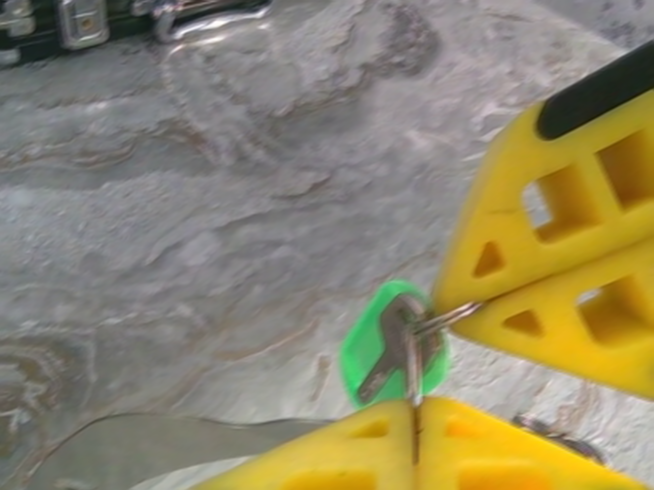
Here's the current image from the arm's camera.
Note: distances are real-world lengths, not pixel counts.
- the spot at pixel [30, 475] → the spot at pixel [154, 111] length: 21 cm.
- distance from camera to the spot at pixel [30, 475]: 25 cm.
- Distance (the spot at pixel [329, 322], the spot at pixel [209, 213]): 9 cm.
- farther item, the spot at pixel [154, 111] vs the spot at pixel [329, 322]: The spot at pixel [154, 111].
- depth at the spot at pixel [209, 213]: 34 cm.
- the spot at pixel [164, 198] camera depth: 34 cm.
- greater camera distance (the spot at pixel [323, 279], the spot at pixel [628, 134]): The spot at pixel [323, 279].
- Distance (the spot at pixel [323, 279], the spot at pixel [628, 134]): 25 cm.
